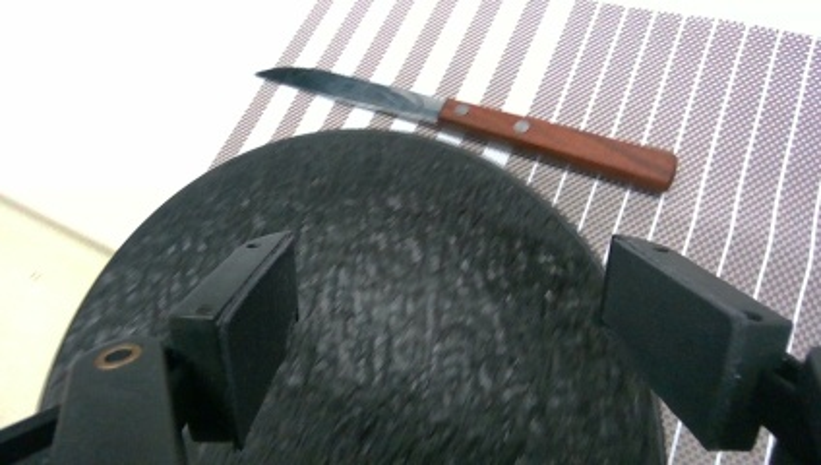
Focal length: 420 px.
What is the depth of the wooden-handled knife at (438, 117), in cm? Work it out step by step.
True size ≈ 20.5 cm
Opposite edges: (256, 74), (674, 175)
Apparent size = √((674 - 256)² + (175 - 74)²) = 430 px
Depth = focal length × true size / apparent size = 420 × 20.5 / 430 = 20.0 cm
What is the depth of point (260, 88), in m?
0.22
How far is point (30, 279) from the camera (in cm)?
19.8
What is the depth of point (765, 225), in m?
0.16
